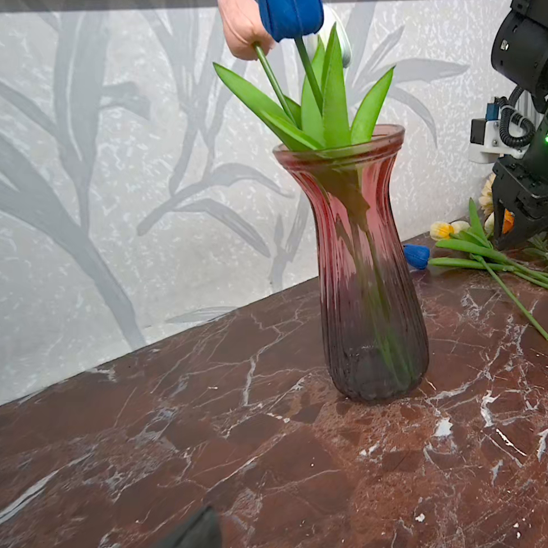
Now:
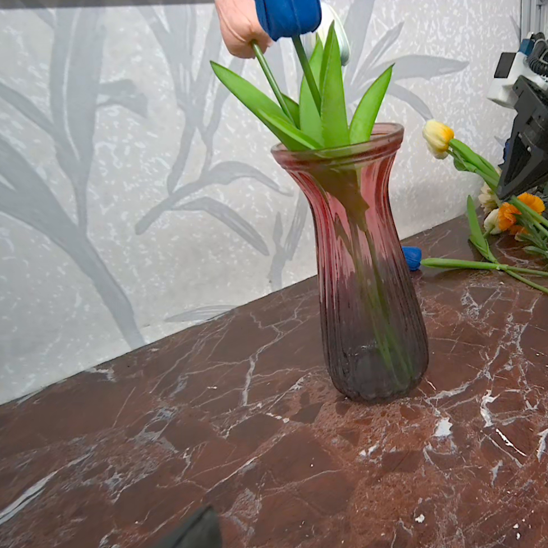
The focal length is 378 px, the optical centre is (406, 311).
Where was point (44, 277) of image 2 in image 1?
[46, 277]
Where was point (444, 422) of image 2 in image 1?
[444, 422]
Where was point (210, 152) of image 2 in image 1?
[212, 154]
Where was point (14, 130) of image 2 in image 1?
[18, 132]
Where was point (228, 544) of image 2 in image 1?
[228, 543]
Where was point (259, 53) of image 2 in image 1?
[261, 55]
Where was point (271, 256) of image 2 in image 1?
[272, 258]
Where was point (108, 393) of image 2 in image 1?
[109, 393]
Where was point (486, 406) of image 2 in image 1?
[486, 407]
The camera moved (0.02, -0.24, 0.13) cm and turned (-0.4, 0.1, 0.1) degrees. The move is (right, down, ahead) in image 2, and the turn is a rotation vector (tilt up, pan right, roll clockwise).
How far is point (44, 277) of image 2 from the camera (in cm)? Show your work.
Same point in image 1: (46, 277)
Lens distortion: small
With the camera's turn undone = (46, 277) rotated by (0.4, -0.1, -0.1) degrees = (44, 275)
Disparity in y = 275 - 277 = -2 px, too small to triangulate
Depth by eye ≈ 45.5 cm
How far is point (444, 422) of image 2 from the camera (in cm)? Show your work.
Same point in image 1: (444, 422)
Lens distortion: small, but non-square pixels can throw off triangulation
Depth by eye ≈ 33.3 cm
